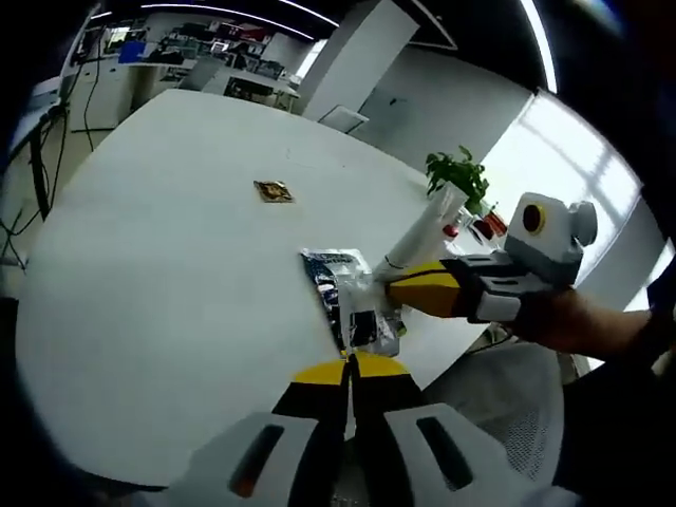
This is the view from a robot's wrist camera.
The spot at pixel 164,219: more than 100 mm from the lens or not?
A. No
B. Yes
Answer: B. Yes
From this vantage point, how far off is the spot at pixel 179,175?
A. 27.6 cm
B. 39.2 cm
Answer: A. 27.6 cm
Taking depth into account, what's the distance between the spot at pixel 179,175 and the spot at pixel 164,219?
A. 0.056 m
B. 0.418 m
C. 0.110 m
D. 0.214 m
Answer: C. 0.110 m
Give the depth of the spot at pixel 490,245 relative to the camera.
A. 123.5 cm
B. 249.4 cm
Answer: A. 123.5 cm
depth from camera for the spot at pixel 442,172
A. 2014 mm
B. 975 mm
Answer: B. 975 mm
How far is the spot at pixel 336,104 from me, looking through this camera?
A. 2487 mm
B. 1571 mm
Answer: A. 2487 mm
